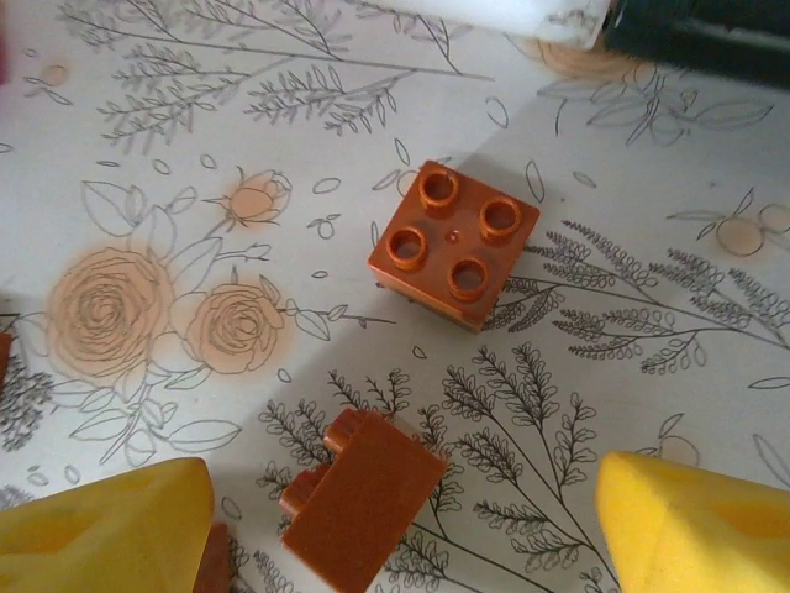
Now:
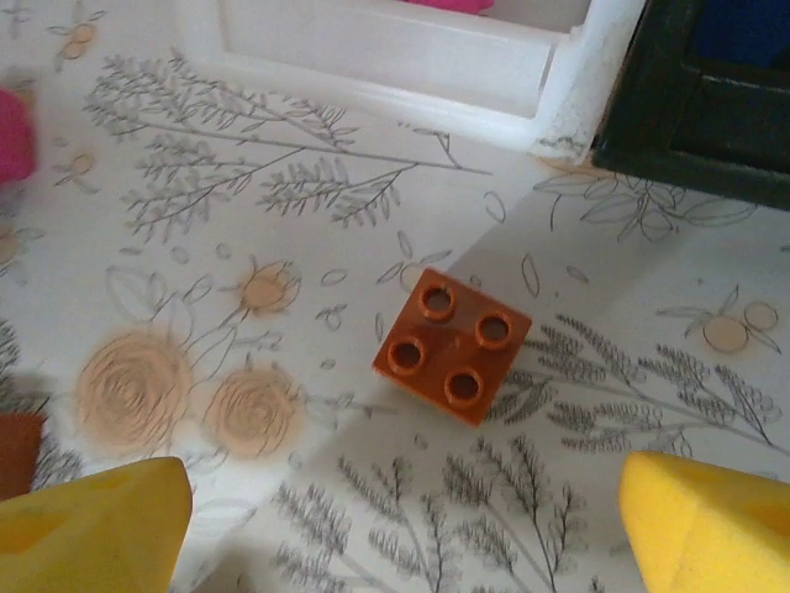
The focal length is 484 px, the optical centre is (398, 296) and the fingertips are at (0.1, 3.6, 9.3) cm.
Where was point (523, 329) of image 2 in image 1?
[531, 219]
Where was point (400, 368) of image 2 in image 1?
[398, 260]
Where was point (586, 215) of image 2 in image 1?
[593, 119]
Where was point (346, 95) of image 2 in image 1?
out of view
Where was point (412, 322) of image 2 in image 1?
[412, 213]
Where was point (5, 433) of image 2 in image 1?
out of view
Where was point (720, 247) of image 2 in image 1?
[733, 150]
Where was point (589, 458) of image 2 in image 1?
[598, 365]
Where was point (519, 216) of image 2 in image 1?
[522, 121]
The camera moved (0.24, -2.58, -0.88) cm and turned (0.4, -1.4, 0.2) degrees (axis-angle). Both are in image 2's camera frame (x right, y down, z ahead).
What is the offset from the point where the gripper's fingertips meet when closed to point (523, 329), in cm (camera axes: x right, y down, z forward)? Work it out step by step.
In image 1: (531, 219)
Lens distortion: small
Corrected for the turn = (531, 219) rotated by (-0.4, 1.4, -0.2) degrees = (543, 221)
Shift in y = 221 - 329 = -108 px
Pixels from centre = 221 - 296 = -75 px
Depth = (focal length * move down - pixels from centre * move ahead) / shift = (484 * (-2.58) - (-75) * (-0.88)) / (-108) = (-1248.72 - 66) / (-108) = -1314.72 / (-108) = 12.2 cm
Right of the camera = (x - centre x) * depth / focal length = (523 - 398) * 12.2 / 484 = 3.2 cm
Down from the camera = (y - centre y) * depth / focal length = (329 - 296) * 12.2 / 484 = 0.8 cm
From the fingertips = (right, down, depth) - fingertips = (3.2, 0.8, 12.2) - (0.1, 3.6, 9.3) = (3.1, -2.8, 2.9) cm
Between the fingers? no
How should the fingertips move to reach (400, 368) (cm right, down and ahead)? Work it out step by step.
In image 1: (398, 260)
Lens distortion: small
Corrected for the turn = (398, 260) rotated by (-0.4, 1.4, -0.2) degrees = (410, 263)
Shift in y = 263 - 368 = -105 px
Pixels from centre = 263 - 296 = -33 px
Depth = (focal length * move down - pixels from centre * move ahead) / shift = (484 * (-2.58) - (-33) * (-0.88)) / (-105) = (-1248.72 - 29.04) / (-105) = -1277.76 / (-105) = 12.2 cm
Right of the camera = (x - centre x) * depth / focal length = (400 - 398) * 12.2 / 484 = 0.1 cm
Down from the camera = (y - centre y) * depth / focal length = (368 - 296) * 12.2 / 484 = 1.8 cm
From the fingertips = (right, down, depth) - fingertips = (0.1, 1.8, 12.2) - (0.1, 3.6, 9.3) = (0.0, -1.8, 2.9) cm
Between the fingers? no
